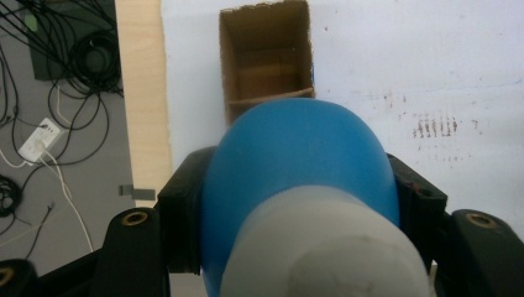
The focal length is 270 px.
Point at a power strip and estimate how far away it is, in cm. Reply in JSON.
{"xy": [41, 140], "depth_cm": 117.0}
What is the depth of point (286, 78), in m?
0.444
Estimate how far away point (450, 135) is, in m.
0.443
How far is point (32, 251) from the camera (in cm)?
122.0
